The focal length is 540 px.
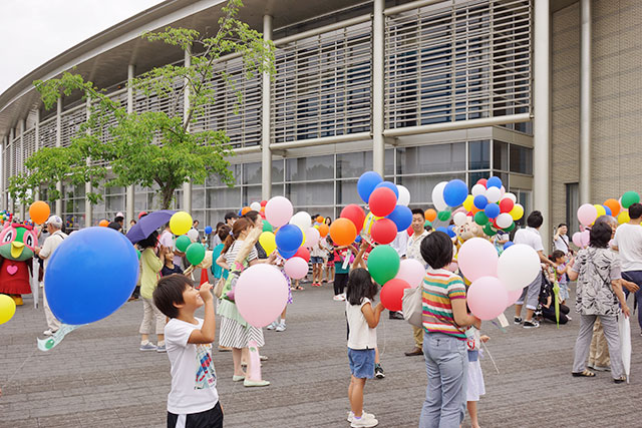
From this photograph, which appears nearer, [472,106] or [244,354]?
[244,354]

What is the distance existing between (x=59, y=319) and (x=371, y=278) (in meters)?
2.54

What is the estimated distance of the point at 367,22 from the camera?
2066 centimetres

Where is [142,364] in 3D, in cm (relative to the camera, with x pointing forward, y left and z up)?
(701, 232, -196)

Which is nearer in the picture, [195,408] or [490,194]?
[195,408]

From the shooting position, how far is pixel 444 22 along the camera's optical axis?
62.1ft

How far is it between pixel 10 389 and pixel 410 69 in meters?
16.8

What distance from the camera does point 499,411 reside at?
5.16 meters

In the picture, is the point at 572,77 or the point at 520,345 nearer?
the point at 520,345

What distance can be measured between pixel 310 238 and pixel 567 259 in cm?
795

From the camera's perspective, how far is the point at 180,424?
315cm

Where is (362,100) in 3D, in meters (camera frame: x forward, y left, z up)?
(20.59, -1.60, 4.34)

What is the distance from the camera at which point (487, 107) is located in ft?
59.1

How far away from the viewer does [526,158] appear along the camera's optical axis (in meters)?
19.7

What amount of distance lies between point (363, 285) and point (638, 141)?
1771 cm

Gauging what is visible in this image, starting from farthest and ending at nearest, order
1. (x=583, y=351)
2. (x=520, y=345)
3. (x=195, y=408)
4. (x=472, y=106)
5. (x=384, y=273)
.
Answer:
(x=472, y=106)
(x=520, y=345)
(x=583, y=351)
(x=384, y=273)
(x=195, y=408)

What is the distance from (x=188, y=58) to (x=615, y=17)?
1708 centimetres

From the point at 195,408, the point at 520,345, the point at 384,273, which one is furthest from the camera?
the point at 520,345

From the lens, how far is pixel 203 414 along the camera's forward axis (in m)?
3.19

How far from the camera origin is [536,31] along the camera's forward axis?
16.8 metres

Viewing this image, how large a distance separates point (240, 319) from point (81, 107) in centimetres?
3257

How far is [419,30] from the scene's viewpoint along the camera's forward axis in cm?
1898

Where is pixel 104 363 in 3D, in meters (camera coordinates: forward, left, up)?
(7.08, 2.85, -1.97)
